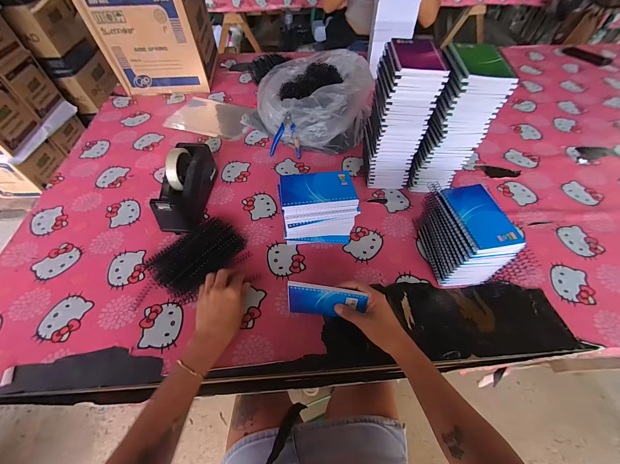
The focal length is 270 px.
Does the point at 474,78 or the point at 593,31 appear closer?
the point at 474,78

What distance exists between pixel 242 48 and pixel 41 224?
7.635 ft

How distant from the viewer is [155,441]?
0.33m

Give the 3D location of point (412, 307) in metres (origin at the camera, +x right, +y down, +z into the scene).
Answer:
(0.192, 0.142, 0.500)

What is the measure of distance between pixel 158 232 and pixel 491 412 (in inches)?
57.48

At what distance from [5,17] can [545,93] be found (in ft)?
9.40

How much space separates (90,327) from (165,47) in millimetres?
852

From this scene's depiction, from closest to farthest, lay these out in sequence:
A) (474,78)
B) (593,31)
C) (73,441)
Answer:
(474,78), (73,441), (593,31)

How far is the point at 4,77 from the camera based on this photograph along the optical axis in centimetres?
154.2

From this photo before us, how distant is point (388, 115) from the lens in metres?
0.51

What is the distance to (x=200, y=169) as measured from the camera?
60.7 centimetres

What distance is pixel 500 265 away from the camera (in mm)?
466

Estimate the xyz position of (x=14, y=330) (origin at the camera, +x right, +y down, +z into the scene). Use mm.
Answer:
(-526, 176, 477)

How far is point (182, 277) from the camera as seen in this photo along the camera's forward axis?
507 millimetres

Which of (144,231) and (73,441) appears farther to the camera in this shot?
(73,441)

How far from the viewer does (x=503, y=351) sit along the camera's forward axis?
46.3 centimetres

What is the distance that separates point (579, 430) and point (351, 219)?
1.59 metres

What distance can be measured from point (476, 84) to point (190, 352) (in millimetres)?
626

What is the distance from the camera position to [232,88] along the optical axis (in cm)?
98.9

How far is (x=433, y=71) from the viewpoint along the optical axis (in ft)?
1.47

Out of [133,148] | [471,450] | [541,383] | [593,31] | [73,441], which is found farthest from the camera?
[593,31]

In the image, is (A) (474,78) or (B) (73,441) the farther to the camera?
(B) (73,441)

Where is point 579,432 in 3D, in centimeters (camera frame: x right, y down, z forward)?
(118.9, 88.8, 117.9)
